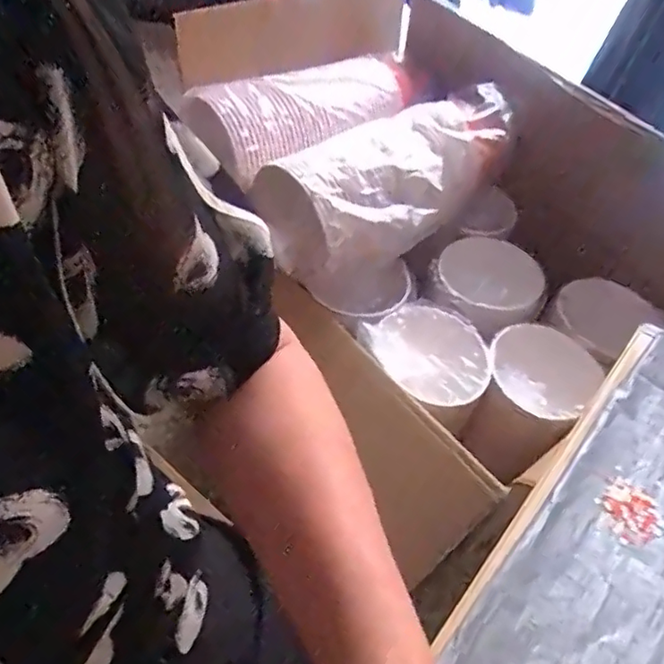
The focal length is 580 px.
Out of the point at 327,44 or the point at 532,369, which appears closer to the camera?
the point at 532,369

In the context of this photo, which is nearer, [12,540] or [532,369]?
[12,540]

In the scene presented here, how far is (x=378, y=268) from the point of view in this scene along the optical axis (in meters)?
0.82

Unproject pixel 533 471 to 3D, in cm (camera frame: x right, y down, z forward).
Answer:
(23.4, 16.2, 67.8)

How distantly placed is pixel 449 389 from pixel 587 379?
0.658ft

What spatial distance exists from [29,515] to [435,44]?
952 mm

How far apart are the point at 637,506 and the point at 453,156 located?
0.51 meters

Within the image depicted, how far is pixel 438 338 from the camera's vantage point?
31.68 inches

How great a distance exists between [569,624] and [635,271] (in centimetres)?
84.4

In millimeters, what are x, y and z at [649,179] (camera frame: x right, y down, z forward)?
(472, -227, 868)

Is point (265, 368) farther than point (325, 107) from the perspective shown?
No

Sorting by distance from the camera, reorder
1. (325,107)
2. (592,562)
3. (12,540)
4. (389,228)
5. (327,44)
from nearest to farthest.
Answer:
(12,540) → (592,562) → (389,228) → (325,107) → (327,44)

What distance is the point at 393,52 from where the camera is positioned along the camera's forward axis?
1003 millimetres

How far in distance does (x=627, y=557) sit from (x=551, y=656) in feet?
0.34

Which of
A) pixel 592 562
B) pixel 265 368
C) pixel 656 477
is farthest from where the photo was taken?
pixel 656 477

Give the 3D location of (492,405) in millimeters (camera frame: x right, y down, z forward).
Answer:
(206, 95, 747)

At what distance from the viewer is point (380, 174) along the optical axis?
0.75 metres

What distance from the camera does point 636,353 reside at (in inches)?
22.38

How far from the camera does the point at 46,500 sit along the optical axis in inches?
10.09

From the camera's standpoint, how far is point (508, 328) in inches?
33.48

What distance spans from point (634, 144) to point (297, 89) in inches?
18.98

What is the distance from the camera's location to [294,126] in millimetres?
793

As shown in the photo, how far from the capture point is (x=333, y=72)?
83.1cm
